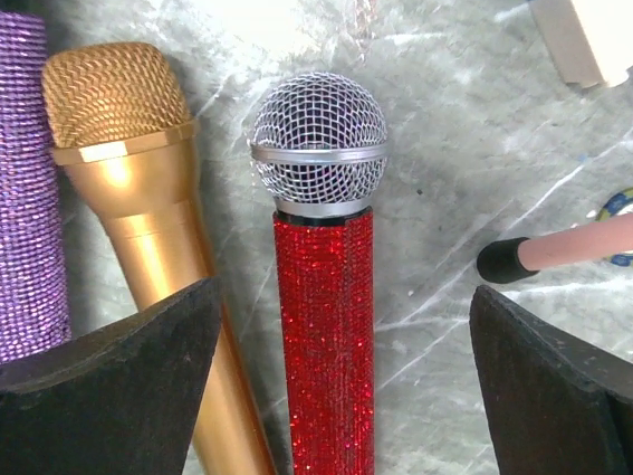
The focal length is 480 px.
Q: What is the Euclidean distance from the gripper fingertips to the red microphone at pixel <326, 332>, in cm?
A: The red microphone at pixel <326, 332> is 4.4 cm away.
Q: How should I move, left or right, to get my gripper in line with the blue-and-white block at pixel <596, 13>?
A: From what I can see, right.
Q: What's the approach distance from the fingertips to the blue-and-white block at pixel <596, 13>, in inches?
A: 3.6 in in the pointing direction.
